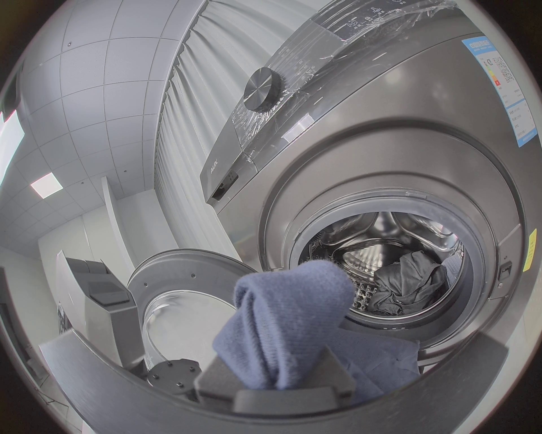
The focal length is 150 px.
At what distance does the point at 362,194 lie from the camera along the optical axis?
14.2 cm

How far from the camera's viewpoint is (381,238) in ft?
1.279

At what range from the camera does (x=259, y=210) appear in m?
0.254

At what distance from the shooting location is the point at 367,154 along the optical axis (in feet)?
0.416

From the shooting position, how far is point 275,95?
5.58 inches

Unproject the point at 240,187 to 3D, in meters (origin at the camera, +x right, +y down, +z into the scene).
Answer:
(-0.055, -0.052, 0.259)

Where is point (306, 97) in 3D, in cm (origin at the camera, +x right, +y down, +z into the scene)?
(3.8, -12.8, 12.8)

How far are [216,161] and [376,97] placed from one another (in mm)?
281

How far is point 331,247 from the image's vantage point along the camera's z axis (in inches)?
20.89

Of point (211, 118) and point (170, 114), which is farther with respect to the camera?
point (170, 114)

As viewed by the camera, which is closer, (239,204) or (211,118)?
(239,204)

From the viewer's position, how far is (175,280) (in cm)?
25.8

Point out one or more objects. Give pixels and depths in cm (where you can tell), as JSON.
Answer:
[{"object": "drum", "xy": [412, 282]}, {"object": "white curtain", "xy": [187, 147], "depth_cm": 139.5}]

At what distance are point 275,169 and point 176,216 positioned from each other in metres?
3.010

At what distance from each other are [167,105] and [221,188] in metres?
2.398

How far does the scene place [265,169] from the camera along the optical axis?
0.207 m

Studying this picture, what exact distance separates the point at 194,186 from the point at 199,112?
78.6 centimetres

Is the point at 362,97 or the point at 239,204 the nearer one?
the point at 362,97
